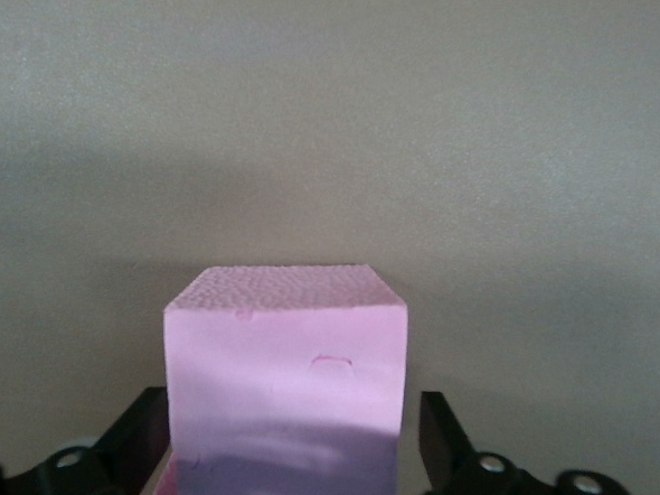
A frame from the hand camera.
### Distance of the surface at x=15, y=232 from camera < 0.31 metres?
Yes

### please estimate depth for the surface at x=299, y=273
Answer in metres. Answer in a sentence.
In this image, the depth of the surface at x=299, y=273 is roughly 0.145 metres.

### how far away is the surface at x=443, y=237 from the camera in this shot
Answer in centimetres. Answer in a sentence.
The estimated depth of the surface at x=443, y=237 from the camera is 16.4 centimetres.

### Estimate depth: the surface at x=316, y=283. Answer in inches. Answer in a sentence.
From where the picture was taken, the surface at x=316, y=283 is about 5.1 inches away.

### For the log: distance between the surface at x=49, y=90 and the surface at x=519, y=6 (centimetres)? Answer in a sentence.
The real-world distance between the surface at x=49, y=90 and the surface at x=519, y=6 is approximately 16.6 centimetres.

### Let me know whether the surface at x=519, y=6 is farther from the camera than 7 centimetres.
Yes

